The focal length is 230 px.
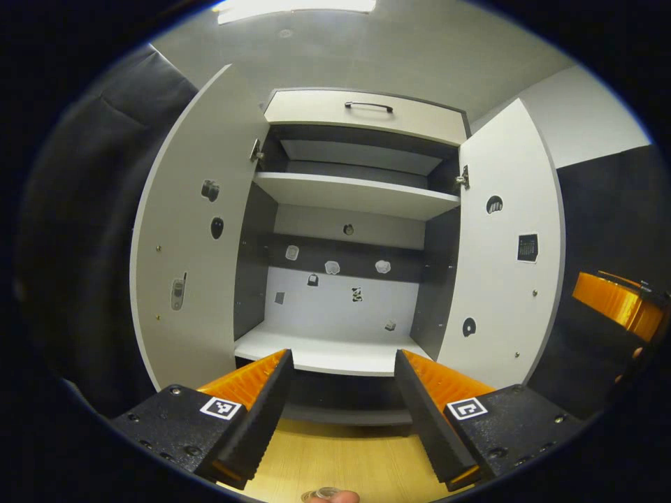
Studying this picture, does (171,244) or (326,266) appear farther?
(326,266)

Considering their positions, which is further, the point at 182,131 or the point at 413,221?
the point at 413,221

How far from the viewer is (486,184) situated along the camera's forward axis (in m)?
0.328

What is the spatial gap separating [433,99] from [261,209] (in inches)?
76.36

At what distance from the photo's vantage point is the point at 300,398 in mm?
462

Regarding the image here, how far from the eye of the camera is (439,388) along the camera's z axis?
0.083 meters

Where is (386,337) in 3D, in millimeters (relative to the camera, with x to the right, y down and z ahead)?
(161, 309, 648)

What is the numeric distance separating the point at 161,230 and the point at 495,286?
0.470 m

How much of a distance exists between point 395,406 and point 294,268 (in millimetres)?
549

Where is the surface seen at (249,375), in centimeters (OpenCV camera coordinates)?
(-4.9, 7.8, 10.1)

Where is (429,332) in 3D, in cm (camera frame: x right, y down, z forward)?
(23.7, 23.3, 49.8)

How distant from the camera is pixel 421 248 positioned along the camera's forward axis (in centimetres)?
66.7

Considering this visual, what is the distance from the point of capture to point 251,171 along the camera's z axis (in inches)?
17.31

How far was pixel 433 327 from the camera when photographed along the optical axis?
48.2cm

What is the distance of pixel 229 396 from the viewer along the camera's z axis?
0.076 m

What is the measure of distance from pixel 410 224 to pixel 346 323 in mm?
407

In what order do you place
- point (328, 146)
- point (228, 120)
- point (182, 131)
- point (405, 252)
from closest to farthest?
1. point (182, 131)
2. point (228, 120)
3. point (328, 146)
4. point (405, 252)

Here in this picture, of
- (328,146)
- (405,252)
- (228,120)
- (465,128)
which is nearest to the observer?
(228,120)

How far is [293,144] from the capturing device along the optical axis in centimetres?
57.4

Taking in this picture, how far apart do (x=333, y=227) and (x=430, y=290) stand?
35.6 cm

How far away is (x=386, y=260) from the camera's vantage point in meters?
0.667

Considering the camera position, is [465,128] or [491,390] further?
[465,128]

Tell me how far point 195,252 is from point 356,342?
49.7 centimetres
